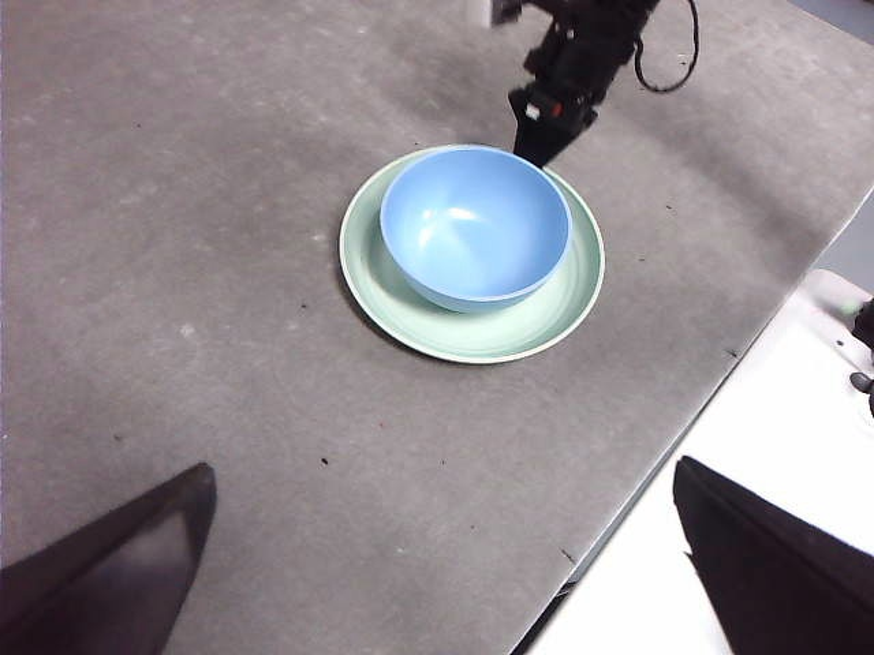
Input: How far left/right must the TCP travel to sit in line with the plate @ 520,330? I need it in mm. Format: JSON Count right as positive.
Output: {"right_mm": 53}
Input: Forward distance along the gripper's pointing direction, fingertips to the bowl @ 474,221? I need it in mm. Format: JSON
Output: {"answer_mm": 403}
Input: How far must you still advance to be level with the plate @ 520,330? I need it in mm. Format: JSON
Output: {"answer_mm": 324}
Input: can u tell if the bowl @ 474,221 is left or right of gripper
Format: JSON
Output: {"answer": "right"}
